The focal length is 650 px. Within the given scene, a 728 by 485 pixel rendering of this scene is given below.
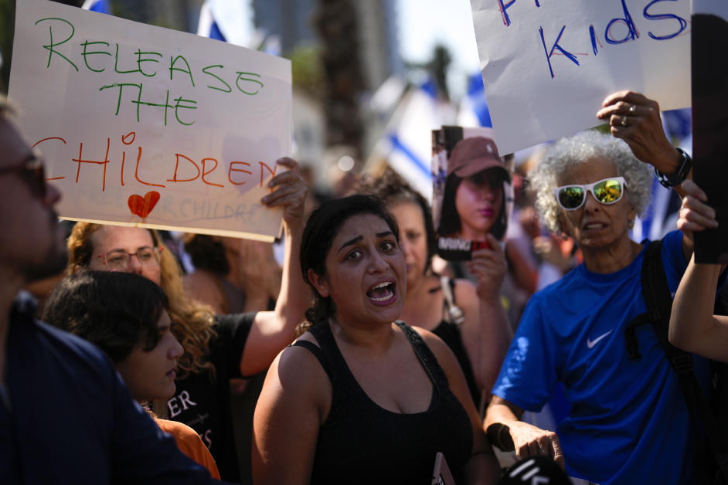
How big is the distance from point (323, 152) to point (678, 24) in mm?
44106

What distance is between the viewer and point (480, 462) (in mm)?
2453

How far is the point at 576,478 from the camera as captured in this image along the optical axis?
2388mm

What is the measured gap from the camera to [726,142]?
1.77 metres

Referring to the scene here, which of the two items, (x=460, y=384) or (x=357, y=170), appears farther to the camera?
(x=357, y=170)

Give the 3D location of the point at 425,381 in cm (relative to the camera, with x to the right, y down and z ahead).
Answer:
(23, 51, 240)

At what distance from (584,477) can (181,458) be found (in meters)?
1.54

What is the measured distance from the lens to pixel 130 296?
188 cm

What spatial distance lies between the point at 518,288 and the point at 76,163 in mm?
3601

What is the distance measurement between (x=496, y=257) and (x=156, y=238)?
1.60 m

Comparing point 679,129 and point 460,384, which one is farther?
point 679,129

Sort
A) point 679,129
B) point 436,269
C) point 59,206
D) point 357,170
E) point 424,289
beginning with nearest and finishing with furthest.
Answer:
1. point 59,206
2. point 424,289
3. point 436,269
4. point 679,129
5. point 357,170

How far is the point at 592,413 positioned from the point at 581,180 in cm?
88

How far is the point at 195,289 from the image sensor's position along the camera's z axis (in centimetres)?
346

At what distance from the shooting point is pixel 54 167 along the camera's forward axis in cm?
233

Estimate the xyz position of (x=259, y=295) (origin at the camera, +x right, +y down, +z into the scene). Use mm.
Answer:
(-573, 289, 3578)

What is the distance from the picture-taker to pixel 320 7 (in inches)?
568

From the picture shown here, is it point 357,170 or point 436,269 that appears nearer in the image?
point 436,269

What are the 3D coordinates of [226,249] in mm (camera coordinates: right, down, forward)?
(-776, 37, 3682)

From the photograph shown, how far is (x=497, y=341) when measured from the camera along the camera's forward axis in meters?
3.01

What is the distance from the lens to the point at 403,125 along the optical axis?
19.8ft

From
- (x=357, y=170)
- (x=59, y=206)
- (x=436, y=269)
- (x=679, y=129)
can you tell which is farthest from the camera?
(x=357, y=170)

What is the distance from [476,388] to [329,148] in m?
14.1
